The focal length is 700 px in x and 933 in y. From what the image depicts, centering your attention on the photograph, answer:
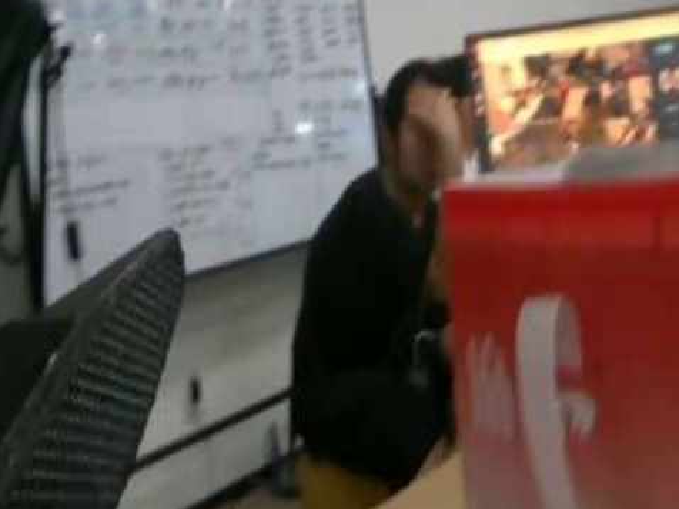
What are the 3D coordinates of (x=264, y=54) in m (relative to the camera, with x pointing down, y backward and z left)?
(-0.624, -2.870, 0.303)

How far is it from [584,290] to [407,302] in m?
1.554

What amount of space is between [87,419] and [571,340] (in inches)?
9.25

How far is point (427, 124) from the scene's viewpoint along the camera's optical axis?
180.1 centimetres

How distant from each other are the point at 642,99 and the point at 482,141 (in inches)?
15.11

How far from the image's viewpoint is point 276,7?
290.5cm

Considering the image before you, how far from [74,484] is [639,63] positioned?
1639 millimetres

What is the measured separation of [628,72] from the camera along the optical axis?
151.7 cm

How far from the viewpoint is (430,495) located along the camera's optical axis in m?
0.807

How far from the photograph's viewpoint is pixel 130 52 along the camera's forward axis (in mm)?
2543

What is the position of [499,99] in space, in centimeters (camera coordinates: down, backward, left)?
(-26.4, -152.7, -36.5)

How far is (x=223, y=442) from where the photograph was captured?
3030 millimetres

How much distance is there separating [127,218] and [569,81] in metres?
1.645

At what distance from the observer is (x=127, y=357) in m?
0.100

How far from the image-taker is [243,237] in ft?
9.291

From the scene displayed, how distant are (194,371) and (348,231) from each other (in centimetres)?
126.2

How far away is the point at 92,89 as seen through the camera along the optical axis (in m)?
2.472

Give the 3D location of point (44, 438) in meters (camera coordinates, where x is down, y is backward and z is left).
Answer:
(0.015, -0.082, 0.032)
